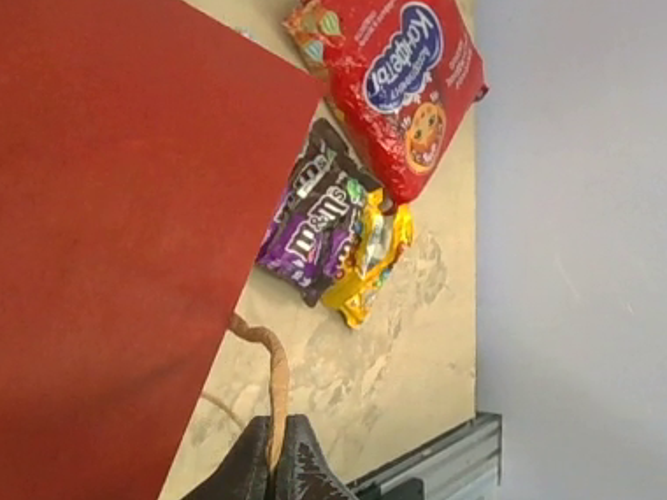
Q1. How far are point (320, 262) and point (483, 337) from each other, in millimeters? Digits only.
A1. 407

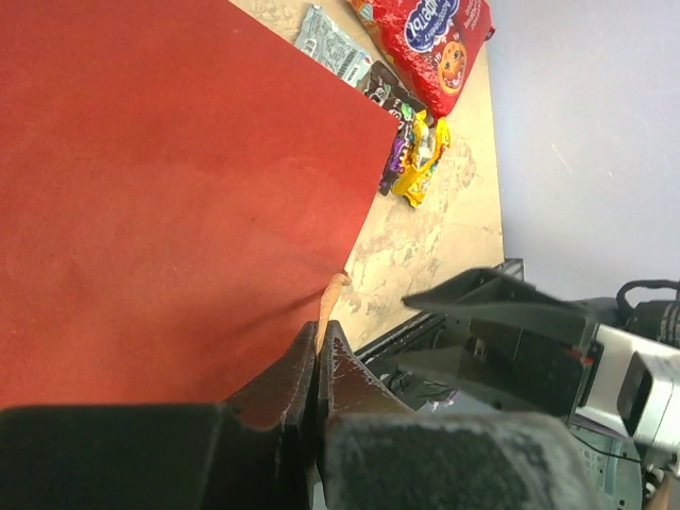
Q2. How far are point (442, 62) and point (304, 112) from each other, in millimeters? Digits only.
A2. 422

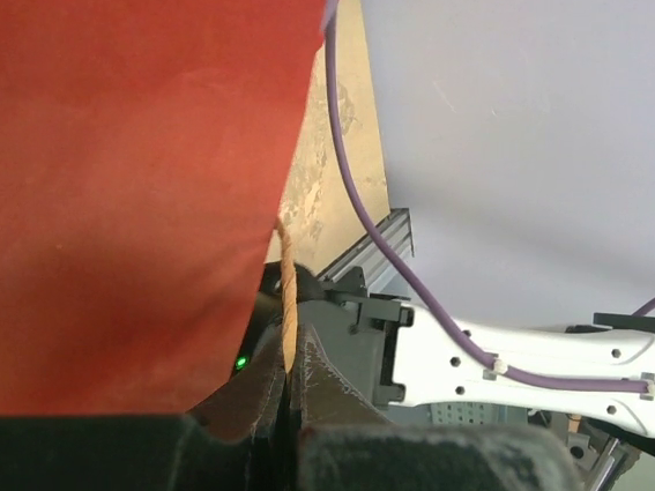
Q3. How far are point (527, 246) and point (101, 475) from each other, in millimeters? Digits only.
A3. 802

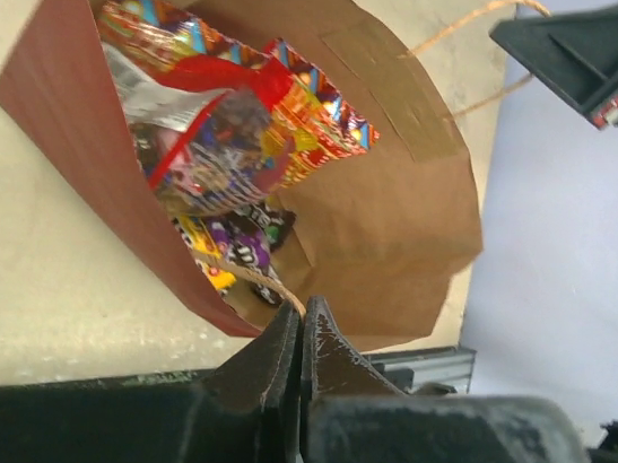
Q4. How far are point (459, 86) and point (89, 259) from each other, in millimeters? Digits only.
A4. 628

